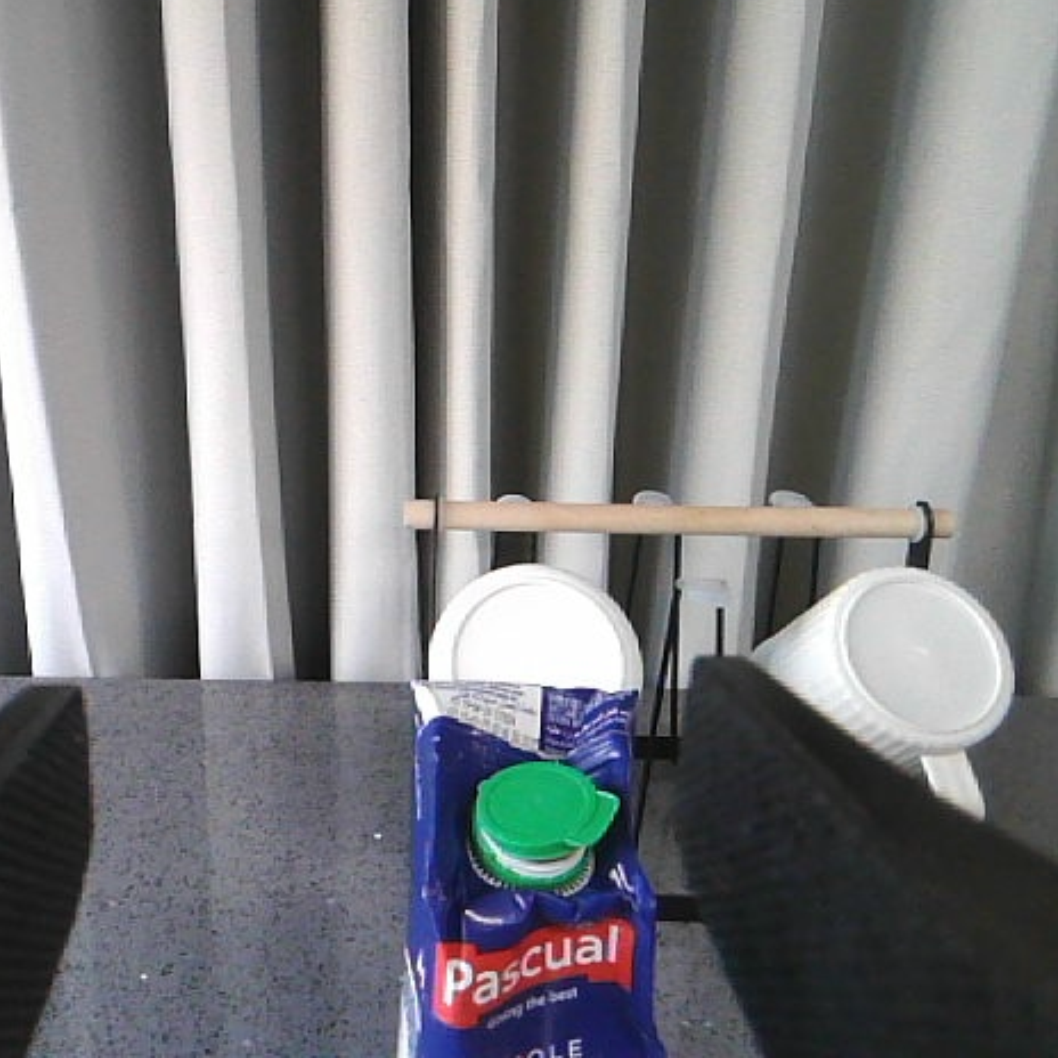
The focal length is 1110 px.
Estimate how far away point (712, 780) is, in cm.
10.4
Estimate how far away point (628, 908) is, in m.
0.270
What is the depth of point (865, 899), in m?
0.078
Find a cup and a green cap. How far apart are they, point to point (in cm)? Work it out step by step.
Cup: pixel (899, 657), depth ~ 44.8 cm
Green cap: pixel (543, 812), depth ~ 27.8 cm
Offset across the image ~ 16.2 cm
Depth offset = 44.8 - 27.8 = 17.0 cm
Total distance = sqrt(offset across the image**2 + depth offset**2) = sqrt(16.2**2 + 17.0**2) = 23.5 cm
